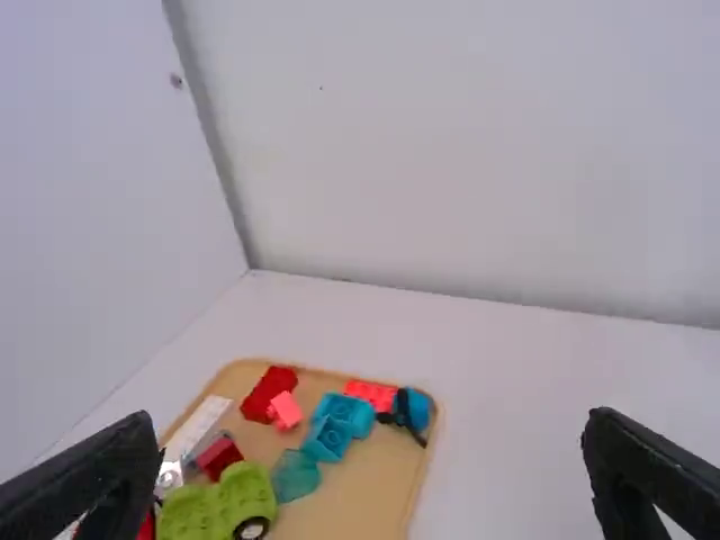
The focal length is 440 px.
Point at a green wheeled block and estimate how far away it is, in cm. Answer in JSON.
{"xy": [215, 510], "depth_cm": 36.0}
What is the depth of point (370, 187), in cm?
60.3
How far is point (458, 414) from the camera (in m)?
0.44
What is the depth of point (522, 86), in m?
0.47
